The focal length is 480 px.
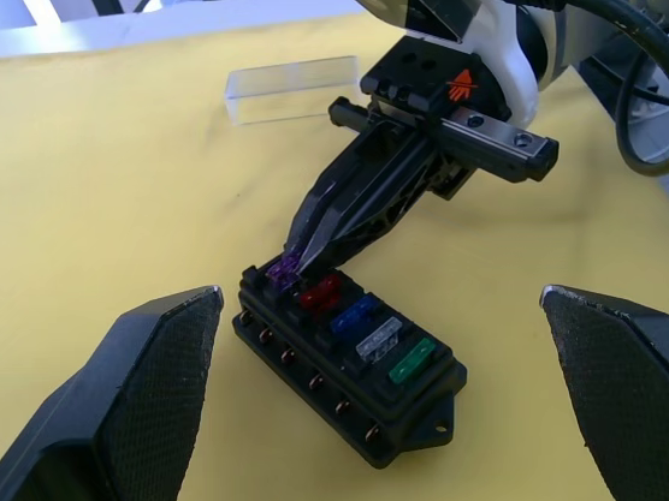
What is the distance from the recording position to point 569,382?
0.307 feet

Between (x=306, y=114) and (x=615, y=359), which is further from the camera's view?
(x=306, y=114)

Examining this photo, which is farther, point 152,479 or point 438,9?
point 438,9

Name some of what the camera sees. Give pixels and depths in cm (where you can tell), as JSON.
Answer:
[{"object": "clear cover", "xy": [292, 87]}, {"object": "fuse box", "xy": [356, 368], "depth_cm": 16.4}]

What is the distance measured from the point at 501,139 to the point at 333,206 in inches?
2.51

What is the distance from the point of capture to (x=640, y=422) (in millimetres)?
69

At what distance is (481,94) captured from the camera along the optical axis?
0.176m

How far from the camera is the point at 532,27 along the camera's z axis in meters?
0.177

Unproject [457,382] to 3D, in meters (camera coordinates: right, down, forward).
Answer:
(0.046, 0.049, 0.173)

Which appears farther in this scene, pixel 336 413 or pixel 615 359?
pixel 336 413

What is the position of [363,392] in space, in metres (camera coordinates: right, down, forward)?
(0.010, 0.048, 0.160)

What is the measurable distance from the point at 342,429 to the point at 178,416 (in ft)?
0.337

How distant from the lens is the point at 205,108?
1.200 ft

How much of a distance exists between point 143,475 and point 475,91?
0.534 feet

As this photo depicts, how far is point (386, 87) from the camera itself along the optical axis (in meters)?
0.183

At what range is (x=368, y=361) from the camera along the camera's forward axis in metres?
0.166

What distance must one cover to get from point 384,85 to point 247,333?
117mm

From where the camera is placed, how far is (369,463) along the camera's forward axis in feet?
0.539
